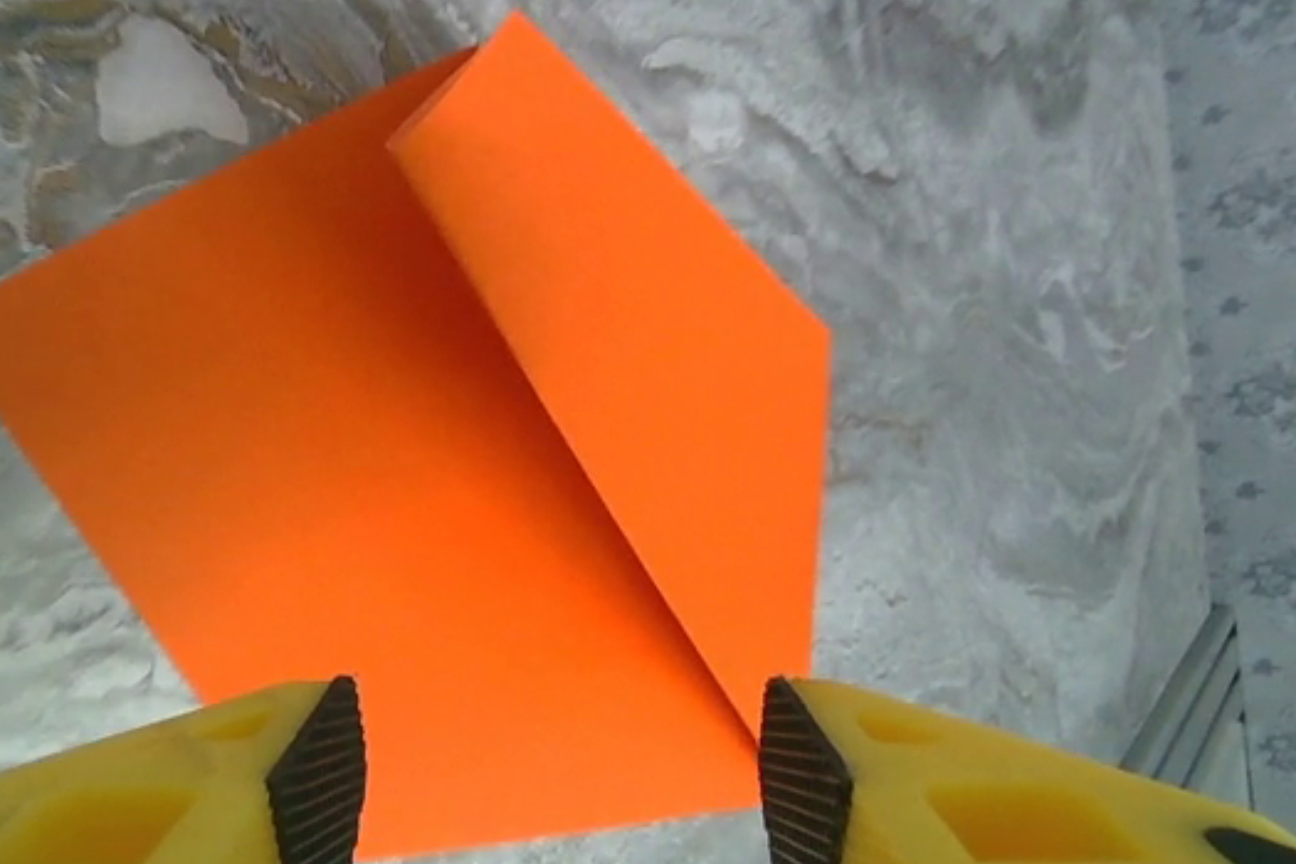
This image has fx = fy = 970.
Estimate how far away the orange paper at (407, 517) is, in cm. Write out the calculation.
True size ≈ 10.1 cm
Edge pixels: (186, 673), (764, 268)
Apparent size = sqrt((764 - 186)^2 + (673 - 268)^2) = 706 px
Distance from the camera = focal length * true size / apparent size = 970 * 10.1 / 706 = 13.9 cm
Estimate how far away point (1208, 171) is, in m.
0.58
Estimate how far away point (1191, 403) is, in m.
0.56
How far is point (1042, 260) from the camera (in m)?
0.39
